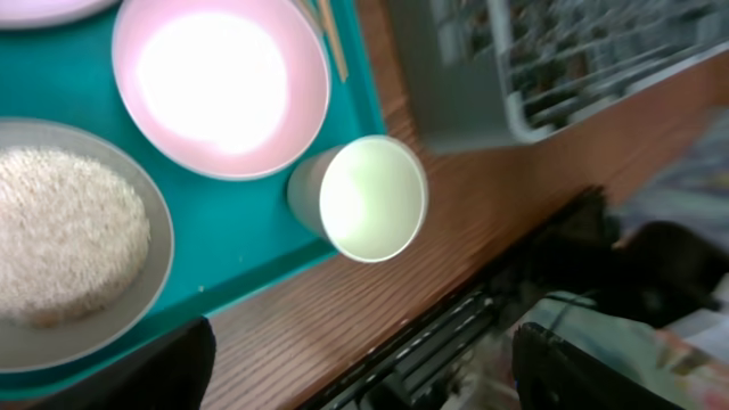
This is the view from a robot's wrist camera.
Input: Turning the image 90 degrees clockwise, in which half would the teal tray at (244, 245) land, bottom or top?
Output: top
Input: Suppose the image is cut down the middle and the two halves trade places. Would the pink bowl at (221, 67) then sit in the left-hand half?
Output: no
